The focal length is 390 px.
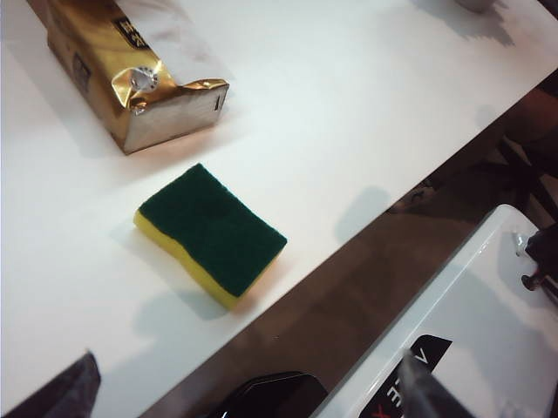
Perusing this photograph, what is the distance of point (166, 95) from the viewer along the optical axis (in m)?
0.322

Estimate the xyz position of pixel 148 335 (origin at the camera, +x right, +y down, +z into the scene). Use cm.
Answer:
(-9.8, 8.9, 28.1)

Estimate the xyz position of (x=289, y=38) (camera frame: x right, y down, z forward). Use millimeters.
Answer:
(4, -228, 528)

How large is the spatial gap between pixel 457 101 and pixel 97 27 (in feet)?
1.674

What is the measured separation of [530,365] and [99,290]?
415 millimetres

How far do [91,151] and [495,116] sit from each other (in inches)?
23.44

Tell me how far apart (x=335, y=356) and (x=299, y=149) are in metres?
0.887

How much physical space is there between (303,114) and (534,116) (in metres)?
0.986

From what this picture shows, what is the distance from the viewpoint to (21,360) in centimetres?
24.5

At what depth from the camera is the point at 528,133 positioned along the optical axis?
119.3cm

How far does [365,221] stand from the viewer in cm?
41.7

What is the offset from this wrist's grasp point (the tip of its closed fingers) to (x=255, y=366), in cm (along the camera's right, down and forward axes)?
(-7.5, 37.9, 96.5)

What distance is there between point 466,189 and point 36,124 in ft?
5.856

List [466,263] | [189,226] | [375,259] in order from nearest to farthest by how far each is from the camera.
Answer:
[189,226], [466,263], [375,259]

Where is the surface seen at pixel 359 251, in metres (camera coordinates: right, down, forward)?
(0.256, 0.144, 1.385)

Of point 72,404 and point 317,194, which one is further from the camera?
point 317,194

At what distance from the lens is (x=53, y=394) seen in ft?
0.255

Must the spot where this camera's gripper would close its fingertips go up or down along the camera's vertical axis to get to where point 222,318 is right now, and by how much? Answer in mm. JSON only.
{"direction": "down", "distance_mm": 46}

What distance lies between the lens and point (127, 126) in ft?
1.044

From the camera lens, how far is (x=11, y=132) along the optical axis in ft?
1.037

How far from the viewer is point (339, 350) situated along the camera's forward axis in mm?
1171

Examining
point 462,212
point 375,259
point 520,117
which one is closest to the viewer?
point 520,117

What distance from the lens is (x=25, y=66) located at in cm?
35.2

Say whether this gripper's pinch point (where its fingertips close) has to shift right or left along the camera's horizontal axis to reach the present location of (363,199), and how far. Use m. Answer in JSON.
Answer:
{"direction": "right", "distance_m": 0.093}

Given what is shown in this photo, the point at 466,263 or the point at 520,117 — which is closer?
the point at 466,263

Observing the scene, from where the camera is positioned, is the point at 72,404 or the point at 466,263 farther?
the point at 466,263

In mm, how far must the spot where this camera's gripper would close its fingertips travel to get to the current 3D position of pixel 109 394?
207
